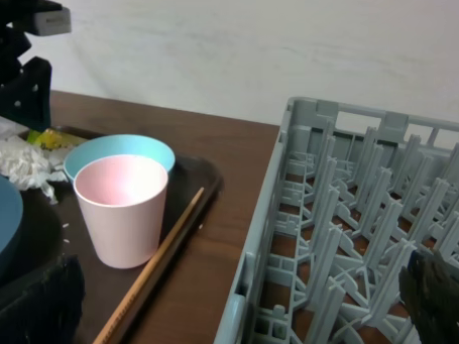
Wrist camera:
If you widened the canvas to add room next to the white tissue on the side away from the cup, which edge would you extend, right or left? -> left
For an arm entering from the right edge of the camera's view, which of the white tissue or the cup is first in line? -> the cup
